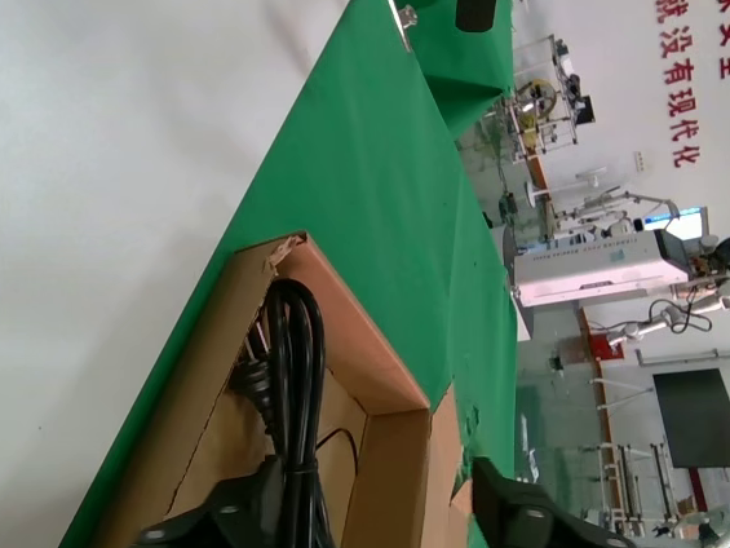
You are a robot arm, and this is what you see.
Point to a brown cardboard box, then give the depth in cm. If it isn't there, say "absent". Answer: (380, 416), 37.7 centimeters
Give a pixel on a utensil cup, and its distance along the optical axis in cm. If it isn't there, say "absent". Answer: absent
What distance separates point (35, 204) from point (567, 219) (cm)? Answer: Approximately 640.7 centimeters.
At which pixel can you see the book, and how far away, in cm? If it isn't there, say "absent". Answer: absent
